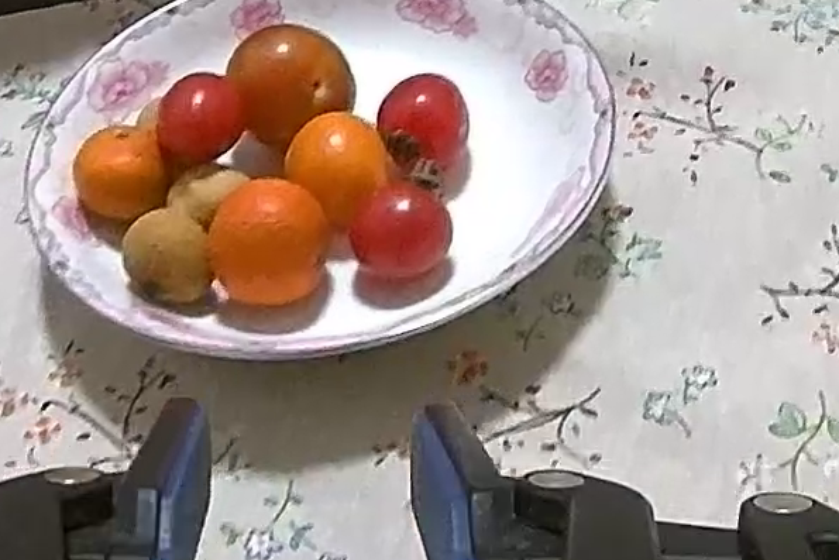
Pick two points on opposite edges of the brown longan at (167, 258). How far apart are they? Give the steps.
Physical size ≈ 2.5 cm
Opposite edges: (123, 264), (209, 254)
Size in the image = √((209 − 123)² + (264 − 254)²) = 87 px
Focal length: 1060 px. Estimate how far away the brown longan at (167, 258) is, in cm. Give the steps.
Depth = focal length × physical size / size in the image = 1060 × 2.5 / 87 = 30.5 cm
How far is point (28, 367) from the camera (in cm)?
30.6
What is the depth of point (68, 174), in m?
0.330
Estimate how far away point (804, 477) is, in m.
0.239
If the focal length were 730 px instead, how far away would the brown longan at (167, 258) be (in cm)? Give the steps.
Depth = focal length × physical size / size in the image = 730 × 2.5 / 87 = 21.0 cm
